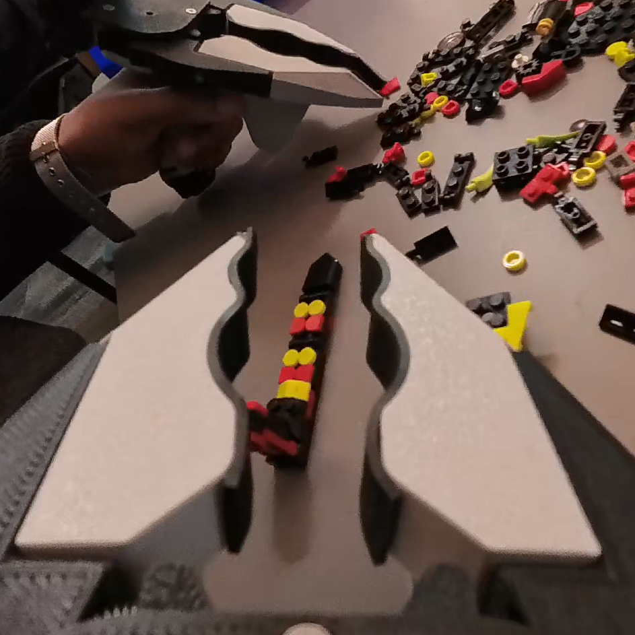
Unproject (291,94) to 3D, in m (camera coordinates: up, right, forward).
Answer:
(0.120, -0.014, 0.281)

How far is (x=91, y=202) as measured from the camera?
1.150 ft

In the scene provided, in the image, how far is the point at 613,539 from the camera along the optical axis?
6.6 cm

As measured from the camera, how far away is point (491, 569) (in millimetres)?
65

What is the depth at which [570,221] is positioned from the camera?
0.198m

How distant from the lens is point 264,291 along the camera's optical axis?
0.283 m

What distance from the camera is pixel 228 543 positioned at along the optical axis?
77 millimetres

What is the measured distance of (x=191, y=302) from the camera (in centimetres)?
10.3

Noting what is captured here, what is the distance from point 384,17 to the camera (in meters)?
0.364

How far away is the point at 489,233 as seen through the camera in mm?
222
